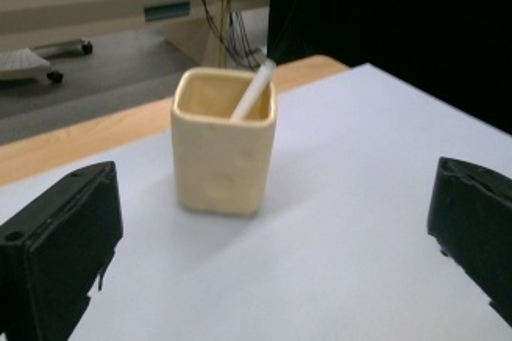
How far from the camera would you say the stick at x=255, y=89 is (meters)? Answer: I'd estimate 0.298 m.
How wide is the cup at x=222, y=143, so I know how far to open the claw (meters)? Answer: Maybe 0.079 m.
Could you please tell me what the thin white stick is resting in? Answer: The thin white stick is resting in a pale yellow cup.
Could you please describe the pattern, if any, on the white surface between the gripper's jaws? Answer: Plain, with no pattern
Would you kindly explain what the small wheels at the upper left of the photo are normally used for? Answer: They are normally used to let furniture roll across the floor.
